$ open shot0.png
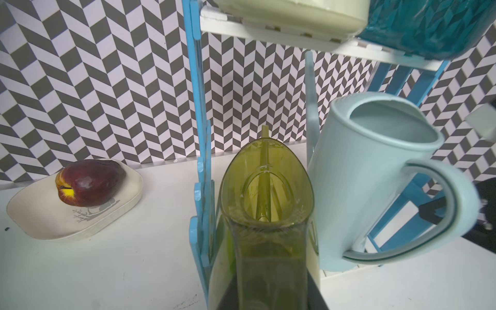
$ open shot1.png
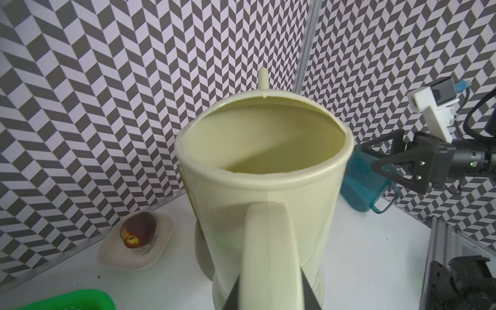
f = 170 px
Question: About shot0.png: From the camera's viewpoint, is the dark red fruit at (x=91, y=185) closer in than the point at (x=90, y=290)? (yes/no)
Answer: no

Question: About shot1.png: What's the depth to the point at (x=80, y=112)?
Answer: Its depth is about 343 millimetres.

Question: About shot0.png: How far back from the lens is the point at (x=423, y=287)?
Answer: 288 millimetres, roughly.

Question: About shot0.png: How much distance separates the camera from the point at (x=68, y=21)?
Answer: It's 253 millimetres away.

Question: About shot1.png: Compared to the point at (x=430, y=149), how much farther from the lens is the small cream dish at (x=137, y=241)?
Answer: I'd say 188 millimetres.

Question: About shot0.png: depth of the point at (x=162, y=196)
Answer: Close to 342 millimetres.

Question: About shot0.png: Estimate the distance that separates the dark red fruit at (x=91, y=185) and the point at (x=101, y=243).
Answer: approx 85 millimetres

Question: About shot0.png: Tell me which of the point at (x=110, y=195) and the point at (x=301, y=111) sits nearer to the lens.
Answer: The point at (x=110, y=195) is closest.

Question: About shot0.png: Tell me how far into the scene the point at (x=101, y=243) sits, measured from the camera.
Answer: The depth is 263 millimetres.

